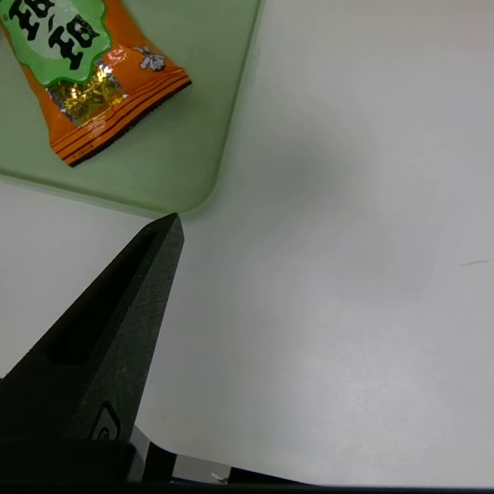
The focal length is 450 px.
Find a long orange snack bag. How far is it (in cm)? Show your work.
Location: (100, 74)
Opposite edges: (28, 83), (140, 32)
Apparent span = sqrt((140 - 28)^2 + (83 - 32)^2) = 123 px
Real span ≈ 8.2 cm
Depth = focal length * real span / apparent span = 450 * 8.2 / 123 = 30.0 cm
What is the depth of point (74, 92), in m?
0.294
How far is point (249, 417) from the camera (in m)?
0.328
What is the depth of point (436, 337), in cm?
33.4
